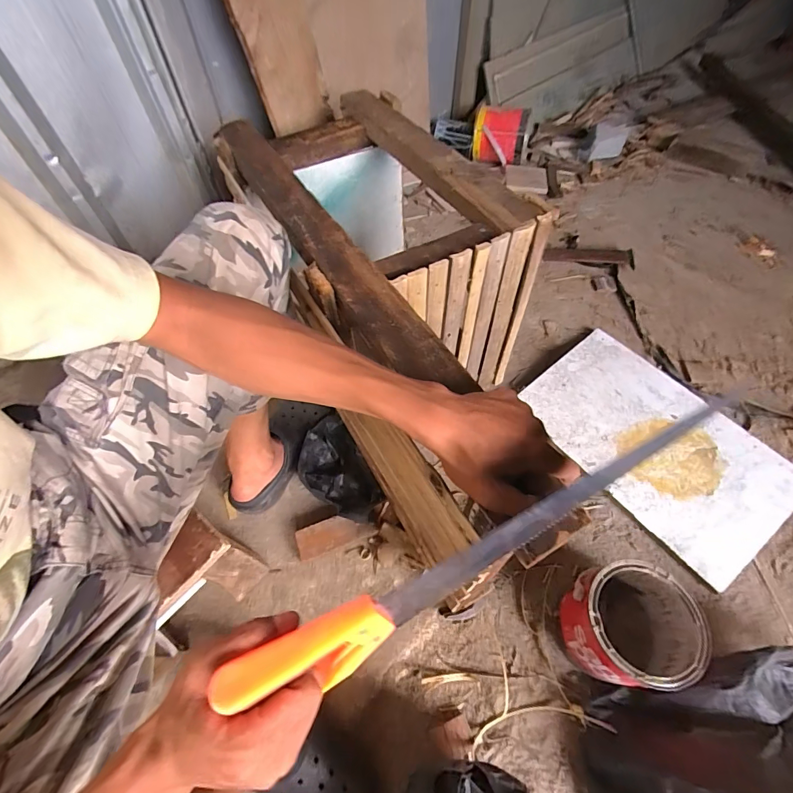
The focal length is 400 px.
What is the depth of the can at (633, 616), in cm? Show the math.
Edges: (559, 626), (709, 627)
Physical size ≈ 22.8 cm
Size in pixels = √((709 - 559)² + (627 - 626)²) = 150 px
Depth = focal length · physical size / size in pixels = 400 · 22.8 / 150 = 60.8 cm
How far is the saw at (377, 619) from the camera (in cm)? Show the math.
Edges: (209, 683), (723, 405)
Physical size ≈ 41.5 cm
Size in pixels = √((723 - 209)² + (683 - 405)²) = 584 px
Depth = focal length · physical size / size in pixels = 400 · 41.5 / 584 = 28.4 cm
